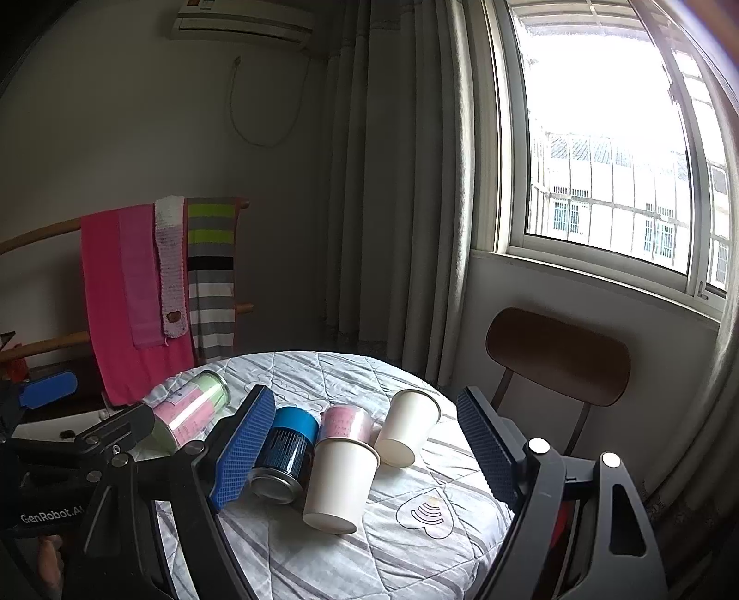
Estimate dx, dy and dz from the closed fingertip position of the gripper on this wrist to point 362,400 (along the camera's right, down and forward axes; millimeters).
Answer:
(-4, 101, 323)

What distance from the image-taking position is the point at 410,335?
1012mm

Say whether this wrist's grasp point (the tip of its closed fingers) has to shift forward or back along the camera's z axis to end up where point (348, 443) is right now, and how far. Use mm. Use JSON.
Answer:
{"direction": "forward", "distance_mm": 137}

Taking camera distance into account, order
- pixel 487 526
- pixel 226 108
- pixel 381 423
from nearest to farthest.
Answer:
1. pixel 487 526
2. pixel 381 423
3. pixel 226 108

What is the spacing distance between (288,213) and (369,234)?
0.57 meters

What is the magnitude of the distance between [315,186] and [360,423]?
4.849 ft

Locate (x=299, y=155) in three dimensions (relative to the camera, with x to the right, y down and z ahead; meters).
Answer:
(-0.362, -0.902, 1.387)

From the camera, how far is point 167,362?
0.96 meters

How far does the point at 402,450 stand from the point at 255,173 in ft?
4.79

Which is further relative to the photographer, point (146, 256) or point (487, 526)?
point (146, 256)

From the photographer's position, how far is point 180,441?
28.0cm

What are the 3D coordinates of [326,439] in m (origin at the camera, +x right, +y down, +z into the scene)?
(-0.039, 0.128, 0.273)

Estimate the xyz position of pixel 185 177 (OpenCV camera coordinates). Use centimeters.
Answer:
(-87.0, -67.6, 106.5)

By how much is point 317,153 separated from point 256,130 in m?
0.39

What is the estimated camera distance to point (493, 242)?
0.83 metres

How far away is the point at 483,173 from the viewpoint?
78.4cm

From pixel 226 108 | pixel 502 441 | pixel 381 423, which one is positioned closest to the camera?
pixel 502 441

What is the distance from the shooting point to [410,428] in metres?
0.31

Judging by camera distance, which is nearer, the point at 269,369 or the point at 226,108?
the point at 269,369

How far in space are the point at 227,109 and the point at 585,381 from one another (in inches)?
72.77

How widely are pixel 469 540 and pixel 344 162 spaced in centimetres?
134.8

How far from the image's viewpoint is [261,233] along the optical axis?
1379mm

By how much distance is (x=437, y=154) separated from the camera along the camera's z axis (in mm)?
789

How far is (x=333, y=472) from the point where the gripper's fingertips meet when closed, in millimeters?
160

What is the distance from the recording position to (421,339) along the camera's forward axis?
991 millimetres

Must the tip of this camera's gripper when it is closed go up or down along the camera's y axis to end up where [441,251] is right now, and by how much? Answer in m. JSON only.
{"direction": "up", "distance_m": 0.238}

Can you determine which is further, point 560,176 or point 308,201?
point 308,201
